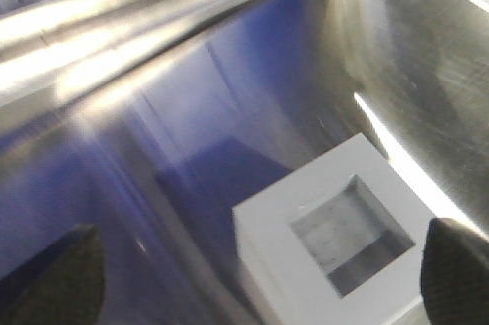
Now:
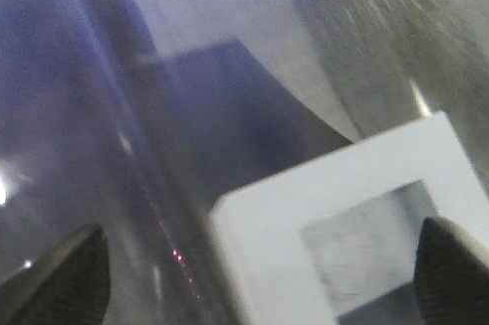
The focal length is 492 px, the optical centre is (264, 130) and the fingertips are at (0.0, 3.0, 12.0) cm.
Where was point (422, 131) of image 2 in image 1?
[349, 147]
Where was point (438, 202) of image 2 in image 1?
[373, 187]
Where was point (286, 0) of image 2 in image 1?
[261, 104]
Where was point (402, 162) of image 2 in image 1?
[343, 169]
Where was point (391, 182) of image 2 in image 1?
[340, 182]
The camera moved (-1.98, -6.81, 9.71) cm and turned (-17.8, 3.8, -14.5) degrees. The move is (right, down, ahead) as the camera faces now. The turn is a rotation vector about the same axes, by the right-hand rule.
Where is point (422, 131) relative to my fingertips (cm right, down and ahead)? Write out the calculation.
Match in image 1: (349, 147)
Lens distortion: small
Corrected for the turn = (349, 147) rotated by (17.8, -3.8, 14.5) degrees = (331, 10)
Disparity in y = 10 − 131 = -121 px
Pixels from centre = 10 − 130 = -120 px
Depth = (focal length × move down − pixels from centre × move ahead) ÷ disparity = (492 × (-6.81) − (-120) × 9.71) ÷ (-121) = (-3350.52 − (-1165.2)) ÷ (-121) = -2185.32 ÷ (-121) = 18.1 cm
Right of the camera = (x − centre x) × depth ÷ focal length = (422 − 264) × 18.1 ÷ 492 = 5.8 cm
Down from the camera = (y − centre y) × depth ÷ focal length = (131 − 130) × 18.1 ÷ 492 = 0.0 cm
Offset = (right, down, depth) − fingertips = (5.8, 0.0, 18.1) − (0.0, 3.0, 12.0) = (5.8, -3.0, 6.1) cm
Would the fingertips close on that exact spot? no
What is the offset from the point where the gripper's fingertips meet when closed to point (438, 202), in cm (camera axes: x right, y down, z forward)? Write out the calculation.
Match in image 1: (373, 187)
Lens distortion: small
Corrected for the turn = (373, 187) rotated by (17.8, -3.8, 14.5) degrees = (341, 56)
Disparity in y = 56 − 202 = -146 px
Pixels from centre = 56 − 130 = -74 px
Depth = (focal length × move down − pixels from centre × move ahead) ÷ disparity = (492 × (-6.81) − (-74) × 9.71) ÷ (-146) = (-3350.52 − (-718.54)) ÷ (-146) = -2631.98 ÷ (-146) = 18.0 cm
Right of the camera = (x − centre x) × depth ÷ focal length = (438 − 264) × 18.0 ÷ 492 = 6.4 cm
Down from the camera = (y − centre y) × depth ÷ focal length = (202 − 130) × 18.0 ÷ 492 = 2.6 cm
Offset = (right, down, depth) − fingertips = (6.4, 2.6, 18.0) − (0.0, 3.0, 12.0) = (6.4, -0.4, 6.0) cm
Would the fingertips close on that exact spot? no
